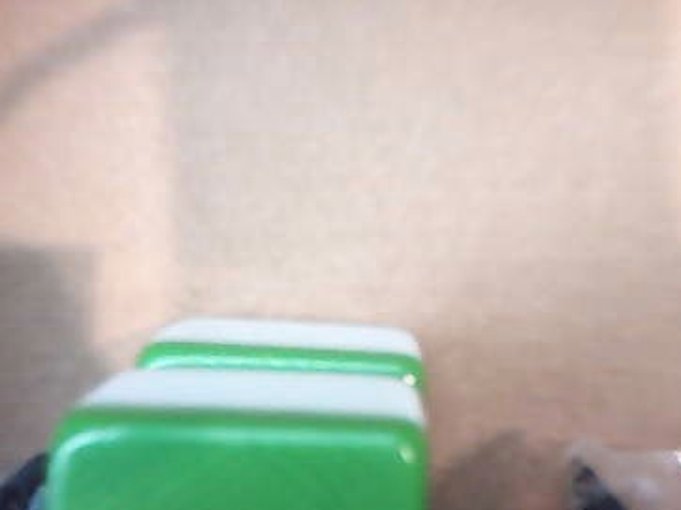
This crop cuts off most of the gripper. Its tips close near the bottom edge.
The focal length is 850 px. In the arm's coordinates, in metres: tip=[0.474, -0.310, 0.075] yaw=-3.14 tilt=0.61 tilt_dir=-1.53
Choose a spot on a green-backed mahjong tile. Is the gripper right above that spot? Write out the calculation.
Green-backed mahjong tile: pixel (236, 495)
Where the gripper would land: (308, 491)
Gap right in the picture ≈ -0.003 m
Gap up in the picture ≈ 0.007 m
Picture right, in the arm's axes = (cos(yaw), sin(yaw)) = (cos(-3.14), sin(-3.14)) = (-1.000, -0.002)
Picture up, in the arm's axes = (-sin(yaw), cos(yaw)) = (0.002, -1.000)
Move = gap right × picture right + gap up × picture up = -0.003 × (-1.000, -0.002) + 0.007 × (0.002, -1.000) = (0.003, -0.007) m
Target = tip + move = (0.474, -0.310) + (0.003, -0.007) = (0.477, -0.317) m
Length of the move = √(0.003² + (-0.007)²) = 0.008 m
Lined up (within 0.02 m)? 0.008 < 0.02, so yes
